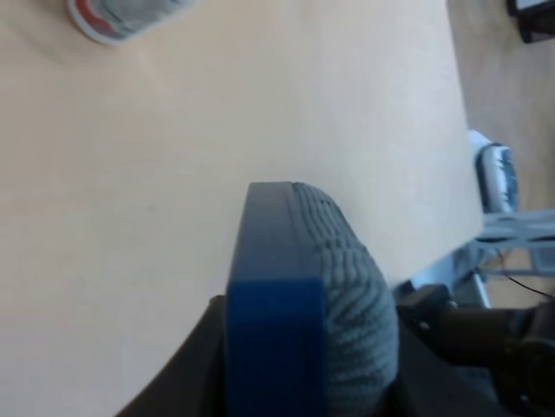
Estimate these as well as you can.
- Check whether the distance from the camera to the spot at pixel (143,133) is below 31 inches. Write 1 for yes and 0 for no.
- 1
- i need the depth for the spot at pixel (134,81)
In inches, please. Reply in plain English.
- Looks like 16.2 inches.
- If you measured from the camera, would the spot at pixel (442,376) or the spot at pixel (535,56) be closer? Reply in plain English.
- I'd say the spot at pixel (442,376).
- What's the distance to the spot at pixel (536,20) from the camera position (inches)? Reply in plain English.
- Its depth is about 139.4 inches.
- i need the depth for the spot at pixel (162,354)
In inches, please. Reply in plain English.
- Its depth is about 16.0 inches.
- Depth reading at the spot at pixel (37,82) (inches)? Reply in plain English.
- 14.0 inches from the camera.
